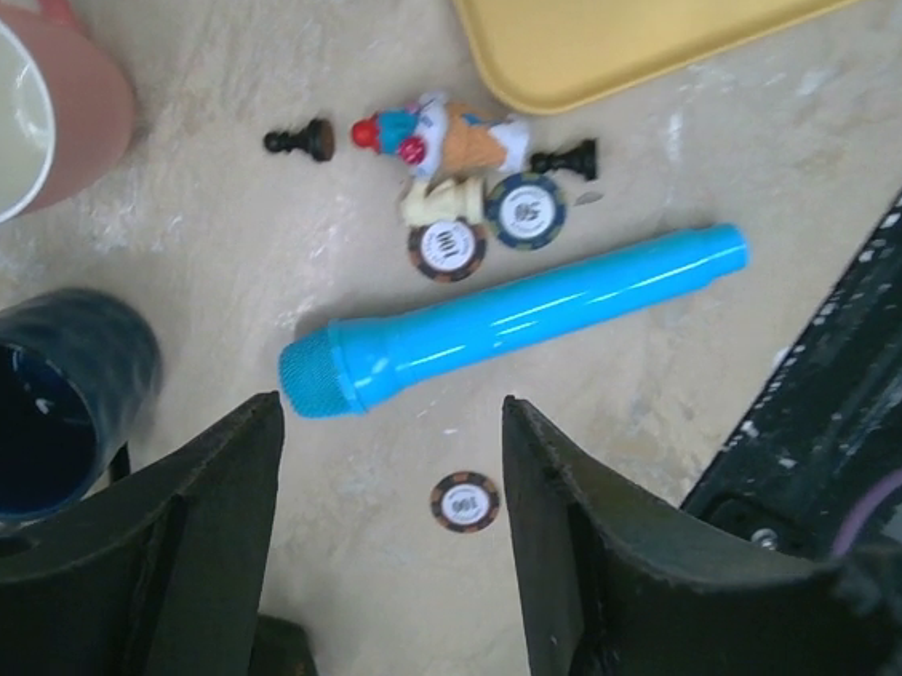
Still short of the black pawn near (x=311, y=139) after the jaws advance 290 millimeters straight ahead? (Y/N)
N.
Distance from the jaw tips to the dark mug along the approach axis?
122 millimeters.
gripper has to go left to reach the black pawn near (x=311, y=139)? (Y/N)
Y.
